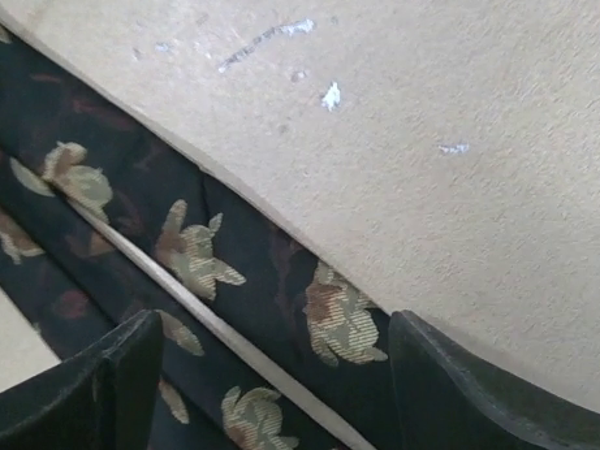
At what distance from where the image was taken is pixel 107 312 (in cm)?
17.7

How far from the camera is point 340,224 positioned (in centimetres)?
16.5

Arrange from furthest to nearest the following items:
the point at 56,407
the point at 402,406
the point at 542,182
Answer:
the point at 542,182
the point at 402,406
the point at 56,407

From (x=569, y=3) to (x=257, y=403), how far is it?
0.464 ft

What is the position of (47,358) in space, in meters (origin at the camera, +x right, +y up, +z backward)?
(-0.085, -0.045, -0.185)

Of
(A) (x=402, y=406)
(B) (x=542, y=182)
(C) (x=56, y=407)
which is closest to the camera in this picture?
(C) (x=56, y=407)

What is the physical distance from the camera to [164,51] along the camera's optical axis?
6.71 inches

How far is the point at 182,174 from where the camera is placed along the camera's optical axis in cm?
17.0

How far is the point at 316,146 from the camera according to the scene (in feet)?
0.541

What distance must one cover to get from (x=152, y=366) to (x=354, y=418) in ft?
0.217

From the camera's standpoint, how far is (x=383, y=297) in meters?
0.164

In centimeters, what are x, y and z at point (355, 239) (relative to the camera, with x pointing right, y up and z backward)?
(1.6, -0.4, -16.5)

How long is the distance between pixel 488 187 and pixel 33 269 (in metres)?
0.142

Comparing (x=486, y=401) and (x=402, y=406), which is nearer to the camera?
(x=486, y=401)

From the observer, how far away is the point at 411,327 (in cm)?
12.8

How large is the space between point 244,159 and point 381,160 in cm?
4.0

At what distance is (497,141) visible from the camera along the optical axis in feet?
0.514

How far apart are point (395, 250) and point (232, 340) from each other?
5.7cm

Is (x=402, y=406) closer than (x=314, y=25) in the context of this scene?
Yes

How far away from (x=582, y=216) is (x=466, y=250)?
1.23 inches

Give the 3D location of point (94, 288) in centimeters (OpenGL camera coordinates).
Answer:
(-6.6, -2.0, -17.7)

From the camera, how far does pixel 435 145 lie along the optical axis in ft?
0.523

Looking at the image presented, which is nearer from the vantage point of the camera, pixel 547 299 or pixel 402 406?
pixel 402 406
